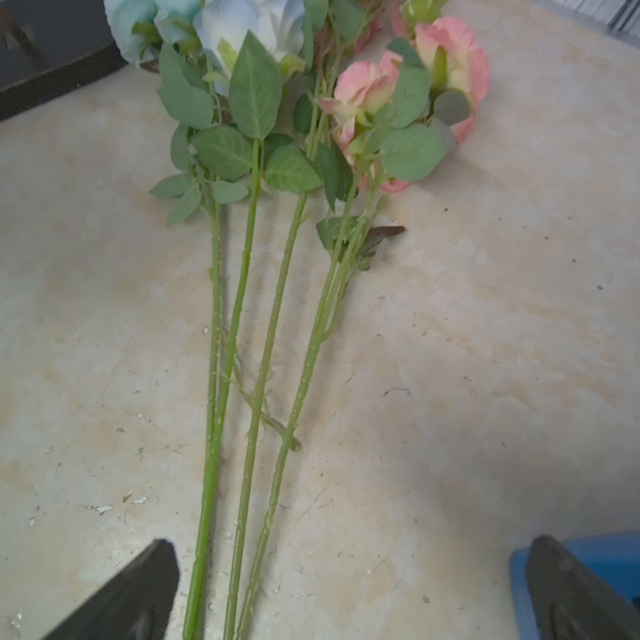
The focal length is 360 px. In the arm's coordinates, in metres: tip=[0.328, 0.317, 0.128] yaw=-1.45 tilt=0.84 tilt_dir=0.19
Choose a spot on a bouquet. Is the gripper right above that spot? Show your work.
Bouquet: pixel (245, 56)
Spot straight below the gripper: (371, 508)
Gap right in the picture ≈ -0.076 m
Gap up in the picture ≈ 0.245 m
Picture right, in the arm's axes = (cos(yaw), sin(yaw)) = (cos(-1.45), sin(-1.45)) = (0.121, -0.993)
Picture up, in the arm's axes = (-sin(yaw), cos(yaw)) = (0.993, 0.121)
Move = gap right × picture right + gap up × picture up = -0.076 × (0.121, -0.993) + 0.245 × (0.993, 0.121) = (0.234, 0.105) m
Target = tip + move = (0.328, 0.317) + (0.234, 0.105) = (0.562, 0.422) m
Length of the move = √(0.234² + 0.105²) = 0.256 m
Lined up (within 0.02 m)? 0.256 ≥ 0.02, so no
